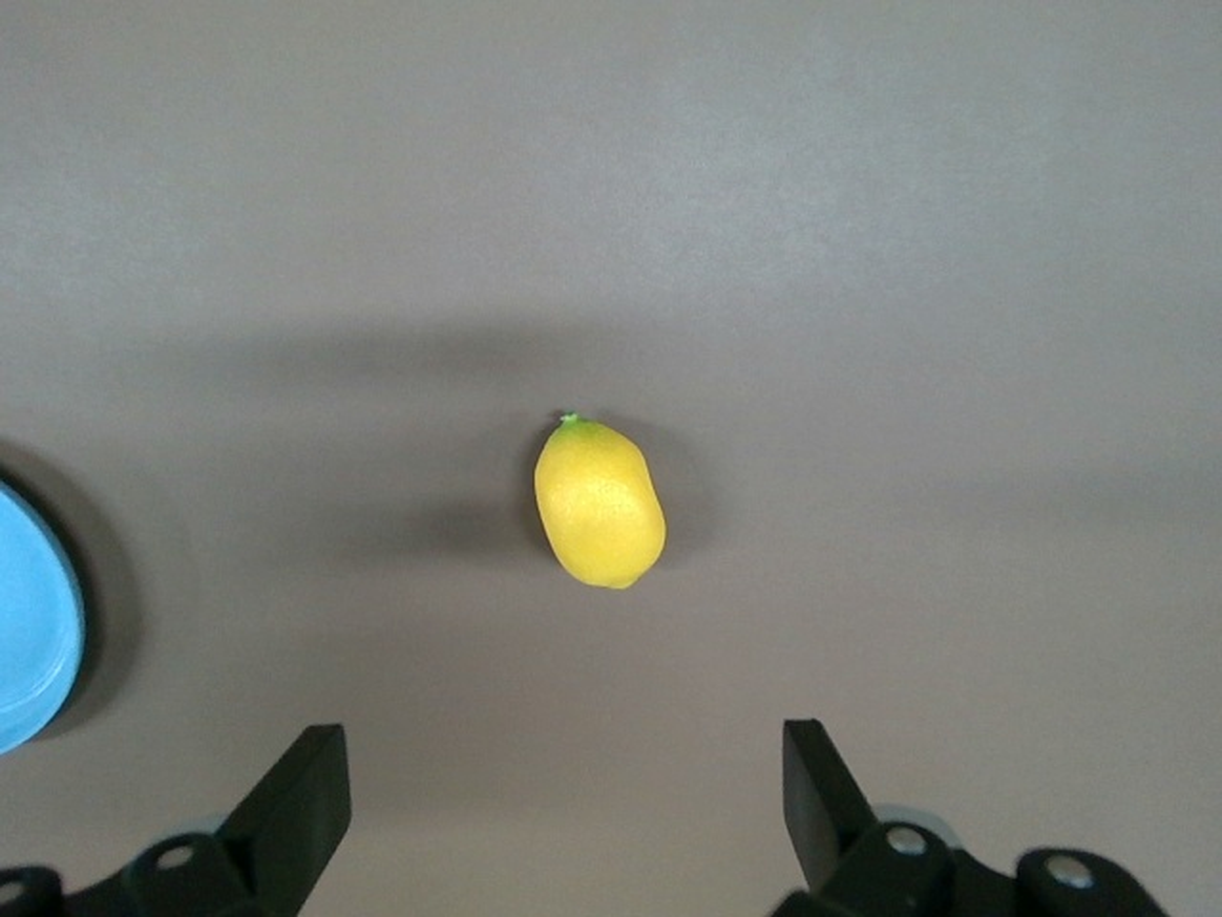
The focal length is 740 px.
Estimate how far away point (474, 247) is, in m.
0.38
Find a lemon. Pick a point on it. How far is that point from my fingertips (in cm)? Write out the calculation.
Where the fingertips would meet: at (566, 730), depth ≈ 16.4 cm
Lemon: at (598, 505), depth ≈ 35.4 cm
Ahead = object depth − fingertip depth = 35.4 − 16.4 = 19.0 cm
Right of the fingertips ≈ 0.3 cm
Down from the fingertips ≈ -3.9 cm
Straight-line distance = √(ahead² + right² + down²) = √(19.0² + 0.3² + (-3.9)²) = 19.4 cm
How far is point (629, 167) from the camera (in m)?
0.36
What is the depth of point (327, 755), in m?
0.14
